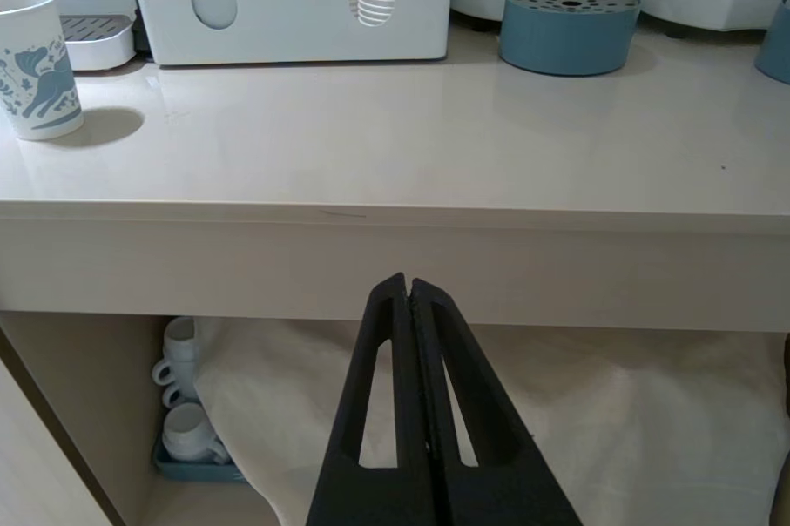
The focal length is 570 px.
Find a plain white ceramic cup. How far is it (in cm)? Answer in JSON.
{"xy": [190, 441], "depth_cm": 72.9}
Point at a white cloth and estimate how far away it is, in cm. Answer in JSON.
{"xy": [651, 406], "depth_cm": 61.1}
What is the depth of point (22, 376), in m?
0.487
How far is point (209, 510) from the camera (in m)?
0.726
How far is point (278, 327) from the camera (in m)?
0.677
